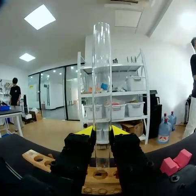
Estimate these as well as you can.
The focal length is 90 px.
Query: Work out how far the test tube at pixel [101, 81] is from the camera's viewpoint. I need it in m. Just the number.
Result: 0.09
Query: the depth at the point at [76, 72], in m? Just the number.
Result: 3.35
Query: If you measured from the camera, would the point at [138, 27] or the point at [53, 32] be closer?
Result: point at [138, 27]
Query: Estimate the distance from the camera to the point at [125, 105]. I need it in m. Just the number.
Result: 1.24
Query: How far off is the point at [38, 137] from whoever took this picture, in m? Just the number.
Result: 1.72
